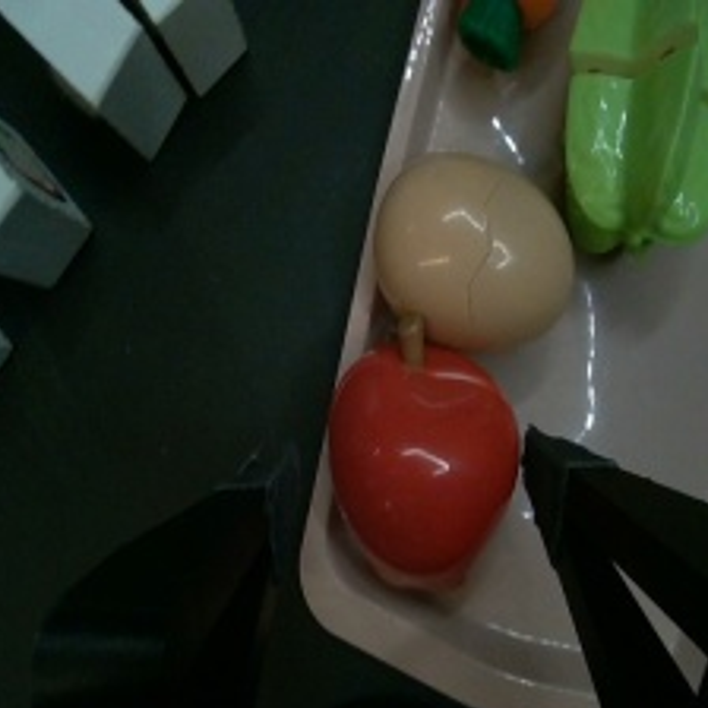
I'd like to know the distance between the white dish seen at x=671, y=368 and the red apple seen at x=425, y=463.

10.9cm

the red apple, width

5.1cm

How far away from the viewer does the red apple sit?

13.1cm

